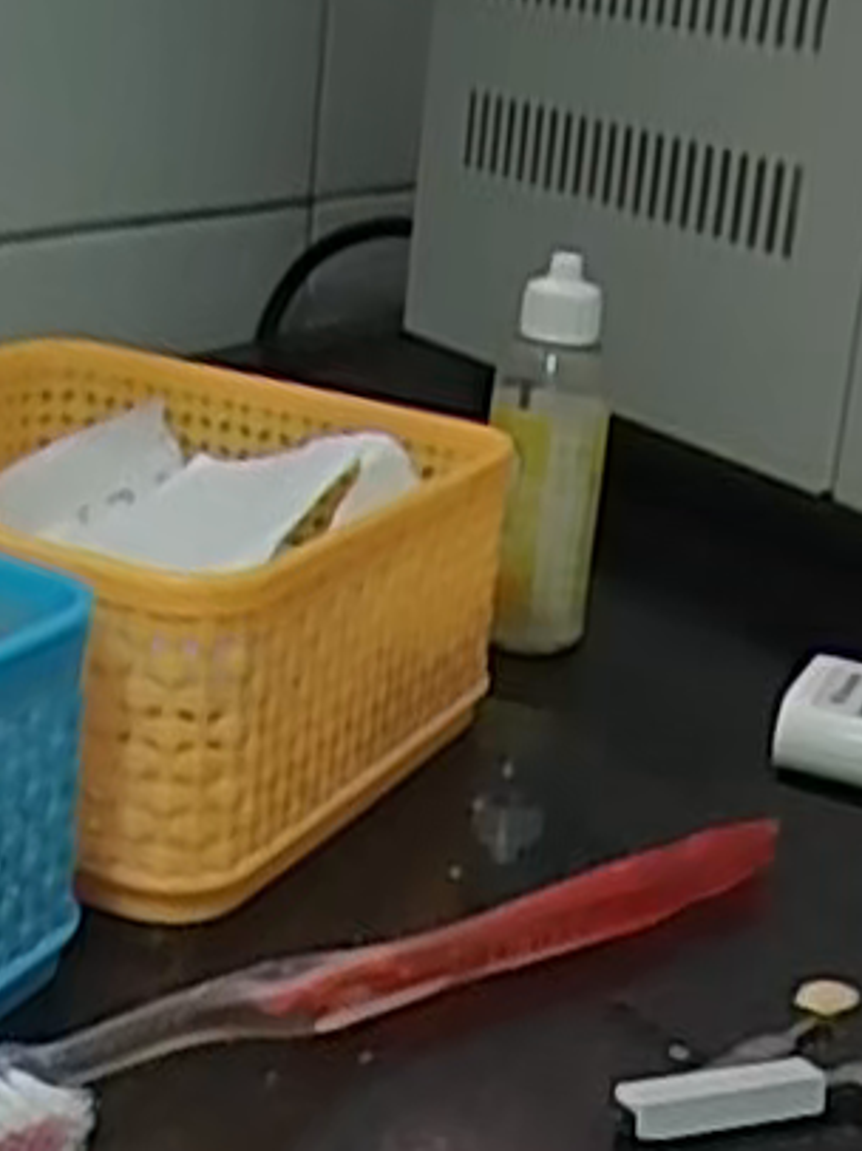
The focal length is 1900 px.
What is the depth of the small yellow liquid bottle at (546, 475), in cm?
51.8
